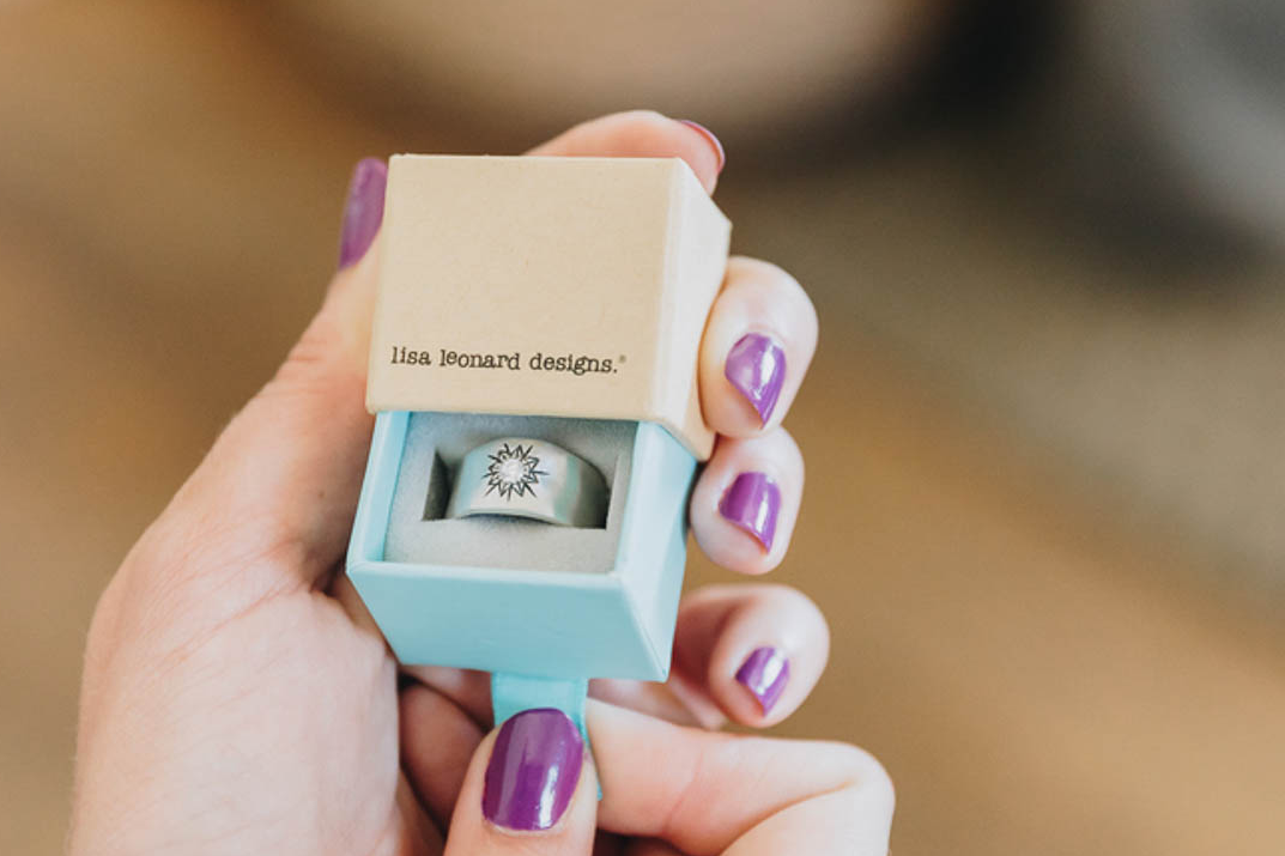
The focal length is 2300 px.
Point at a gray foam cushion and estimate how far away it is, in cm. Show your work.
Location: (502, 534)
Opposite edges: (393, 499), (625, 487)
Apparent size = √((625 - 393)² + (499 - 487)²) = 232 px
Actual size ≈ 2.9 cm
Depth = focal length × actual size / apparent size = 2300 × 2.9 / 232 = 28.8 cm
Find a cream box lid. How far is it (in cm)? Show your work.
Location: (545, 289)
Opposite edges: (379, 285), (715, 293)
Apparent size = √((715 - 379)² + (293 - 285)²) = 336 px
Actual size ≈ 4.1 cm
Depth = focal length × actual size / apparent size = 2300 × 4.1 / 336 = 28.1 cm
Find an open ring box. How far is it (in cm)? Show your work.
Location: (550, 370)
Opposite edges: (502, 720), (558, 159)
Apparent size = √((558 - 502)² + (720 - 159)²) = 564 px
Actual size ≈ 6.9 cm
Depth = focal length × actual size / apparent size = 2300 × 6.9 / 564 = 28.1 cm
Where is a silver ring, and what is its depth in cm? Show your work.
Location: (529, 484)
Opposite edges: (458, 475), (610, 493)
Apparent size = √((610 - 458)² + (493 - 475)²) = 153 px
Actual size ≈ 1.9 cm
Depth = focal length × actual size / apparent size = 2300 × 1.9 / 153 = 28.6 cm
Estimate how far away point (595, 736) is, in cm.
30.9
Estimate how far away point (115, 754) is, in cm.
29.9
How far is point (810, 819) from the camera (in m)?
0.299
